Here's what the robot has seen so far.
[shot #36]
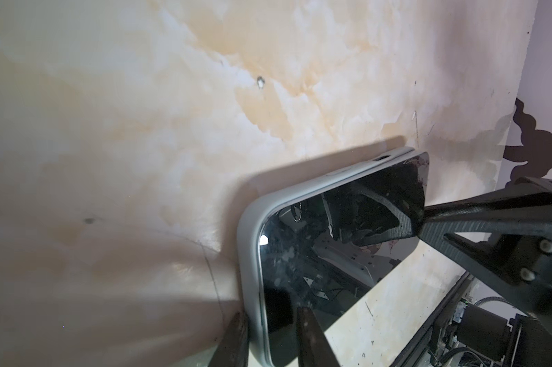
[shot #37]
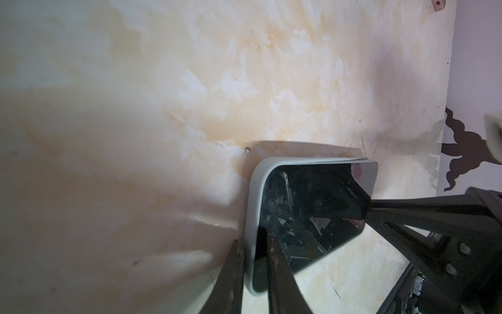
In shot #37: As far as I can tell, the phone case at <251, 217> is 9 centimeters from the camera.
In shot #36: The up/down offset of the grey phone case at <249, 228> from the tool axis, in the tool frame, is 4 centimeters up.
